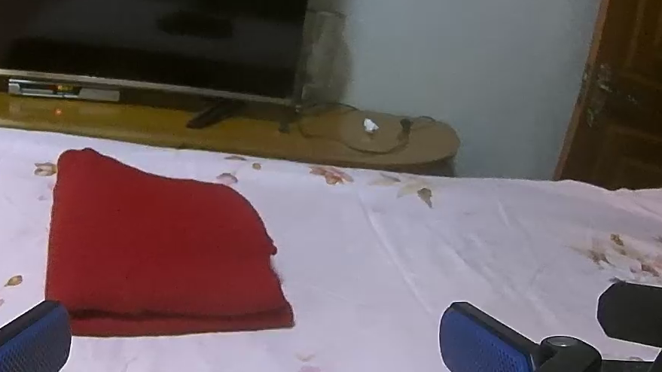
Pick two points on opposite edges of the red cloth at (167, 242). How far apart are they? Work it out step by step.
Real size ≈ 23.4 cm
Edges: (49, 242), (273, 242)
Apparent size = 273 − 49 = 224 px
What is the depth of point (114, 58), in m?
1.263
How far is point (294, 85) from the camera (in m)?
1.324
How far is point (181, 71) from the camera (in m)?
1.288
